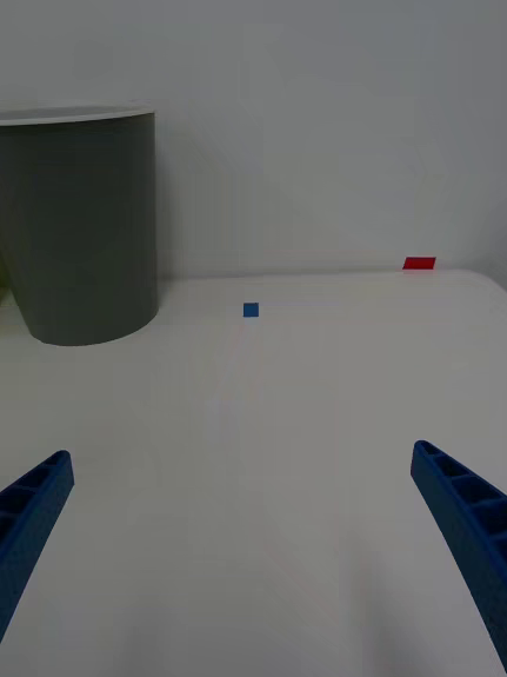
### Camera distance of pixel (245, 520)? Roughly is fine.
Around 31 cm.

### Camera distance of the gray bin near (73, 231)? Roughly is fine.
Around 43 cm.

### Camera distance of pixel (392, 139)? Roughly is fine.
Around 59 cm.

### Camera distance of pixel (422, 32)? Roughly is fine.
Around 52 cm.

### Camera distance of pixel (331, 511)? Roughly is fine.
Around 31 cm.

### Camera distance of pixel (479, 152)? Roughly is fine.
Around 60 cm.

